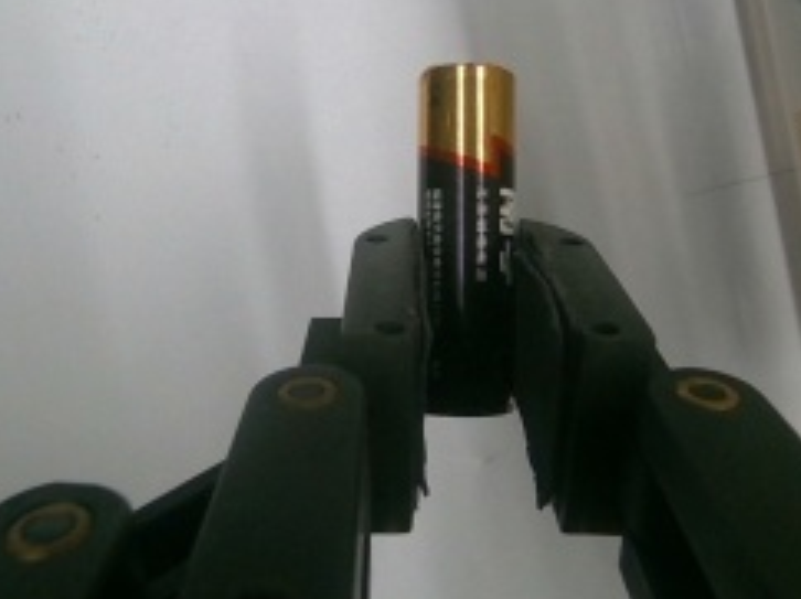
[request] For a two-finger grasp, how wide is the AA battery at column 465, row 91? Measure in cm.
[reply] 1.1 cm
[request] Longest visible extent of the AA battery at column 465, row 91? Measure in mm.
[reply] 45 mm
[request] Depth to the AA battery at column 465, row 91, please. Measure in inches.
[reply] 3.4 in
